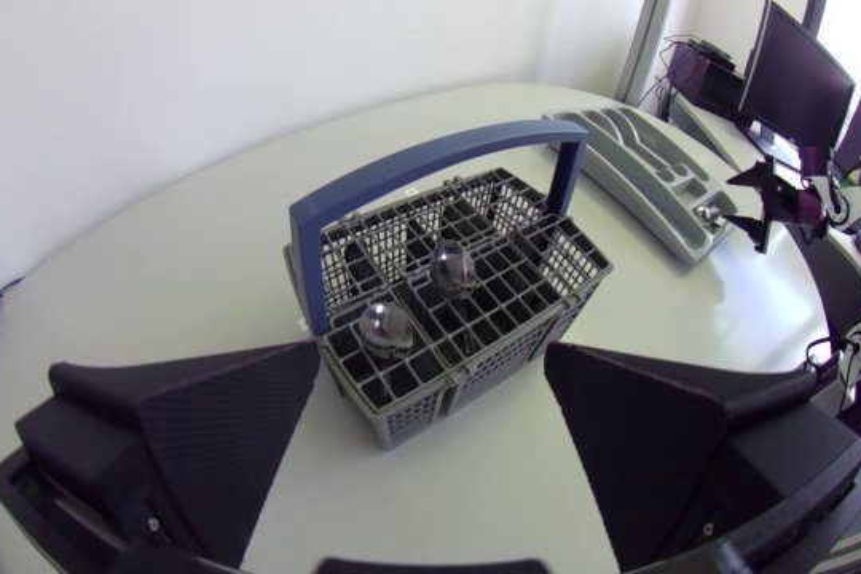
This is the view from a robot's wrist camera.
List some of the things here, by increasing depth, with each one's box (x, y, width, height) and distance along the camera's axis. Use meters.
metal spoon: [359, 303, 56, 57]; 0.203 m
metal spoon: [429, 239, 49, 115]; 0.220 m
gray dishwasher cutlery basket: [285, 120, 327, 330]; 0.258 m
gray plastic cutlery tray: [544, 107, 193, 158]; 0.492 m
metal spoon: [694, 204, 30, 24]; 0.519 m

